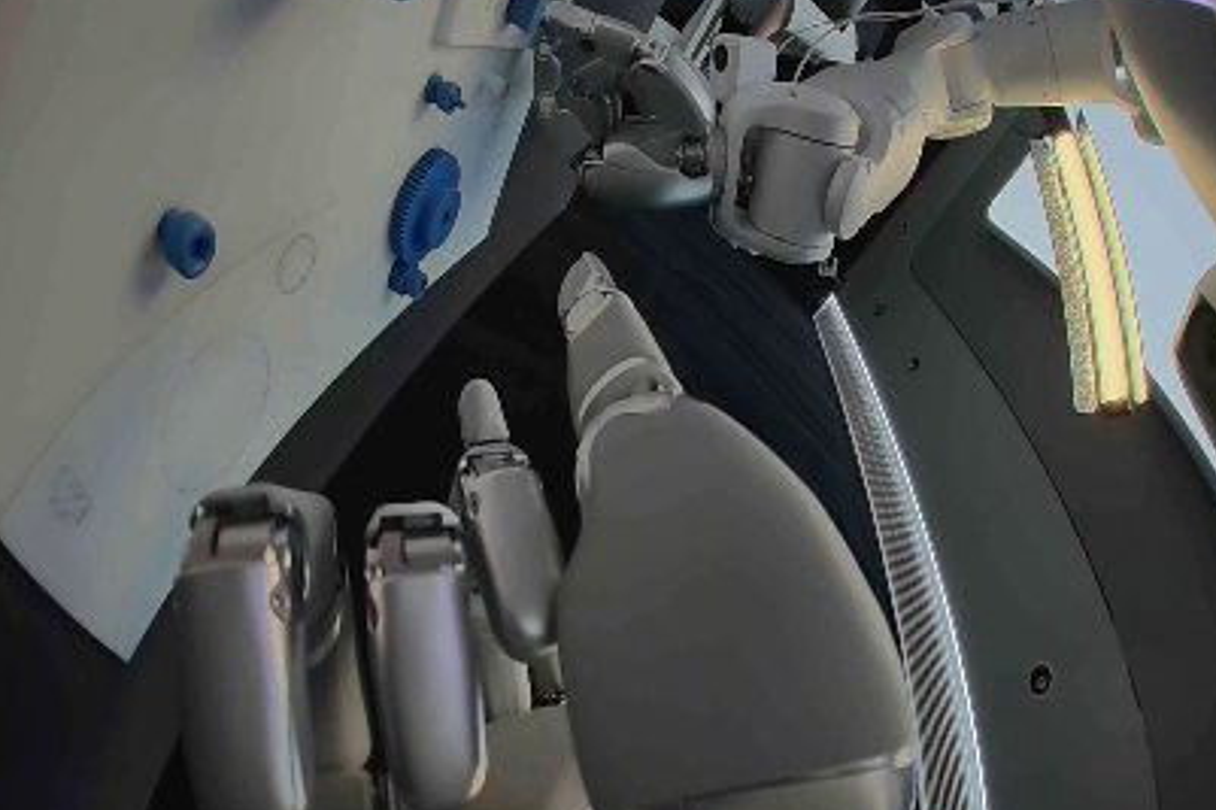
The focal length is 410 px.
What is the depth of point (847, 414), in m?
1.908
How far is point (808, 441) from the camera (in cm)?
148.2
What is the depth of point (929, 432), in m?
1.535
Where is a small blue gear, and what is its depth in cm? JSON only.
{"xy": [426, 207], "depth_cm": 21.3}
